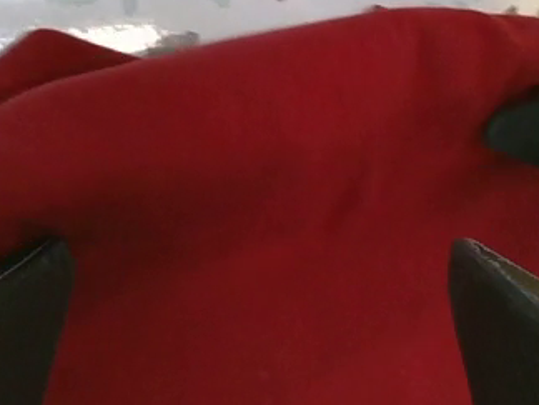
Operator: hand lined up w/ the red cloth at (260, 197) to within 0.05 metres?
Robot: Yes
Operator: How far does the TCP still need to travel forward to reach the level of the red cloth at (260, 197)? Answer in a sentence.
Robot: Looking down the gripper's axis, the fingertips are behind the red cloth at (260, 197) by 0.034 metres.
